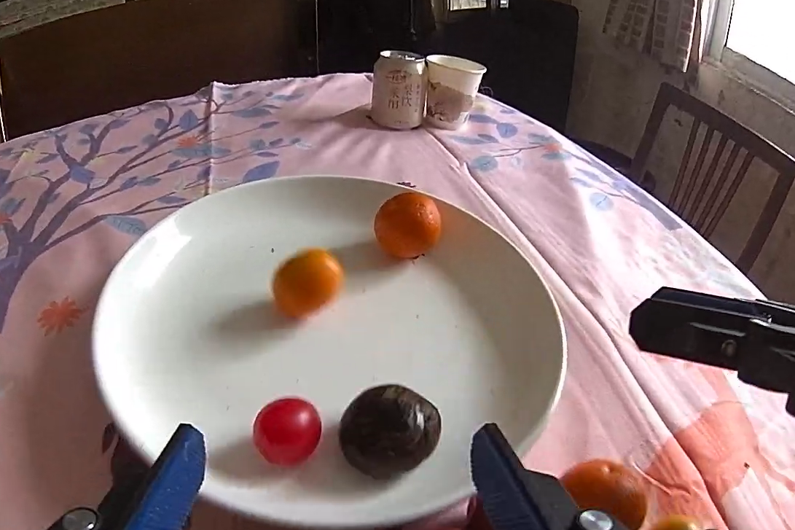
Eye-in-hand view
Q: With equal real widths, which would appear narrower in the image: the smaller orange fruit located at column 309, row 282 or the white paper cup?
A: the white paper cup
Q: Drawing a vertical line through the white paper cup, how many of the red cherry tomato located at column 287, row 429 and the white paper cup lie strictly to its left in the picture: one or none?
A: one
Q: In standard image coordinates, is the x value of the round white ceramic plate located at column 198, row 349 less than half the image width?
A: yes
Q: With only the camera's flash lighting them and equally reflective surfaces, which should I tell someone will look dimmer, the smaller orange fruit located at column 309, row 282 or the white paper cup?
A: the white paper cup
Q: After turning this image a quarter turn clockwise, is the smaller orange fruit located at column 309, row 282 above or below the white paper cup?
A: above
